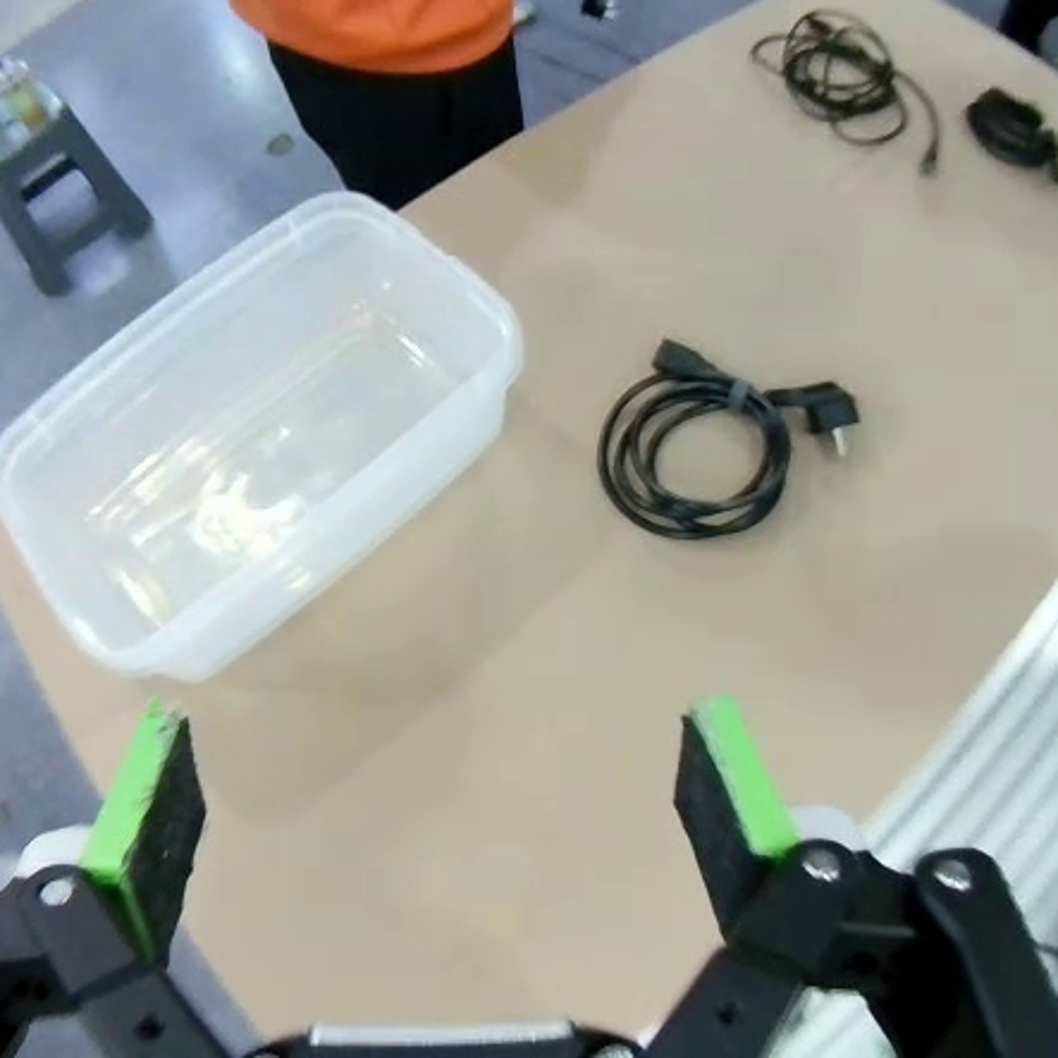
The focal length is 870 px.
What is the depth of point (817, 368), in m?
0.61
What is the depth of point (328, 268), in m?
0.63
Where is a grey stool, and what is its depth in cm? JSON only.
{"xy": [15, 175], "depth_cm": 169.0}
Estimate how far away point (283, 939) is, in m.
0.48
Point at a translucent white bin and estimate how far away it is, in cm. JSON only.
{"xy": [275, 414], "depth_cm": 64.3}
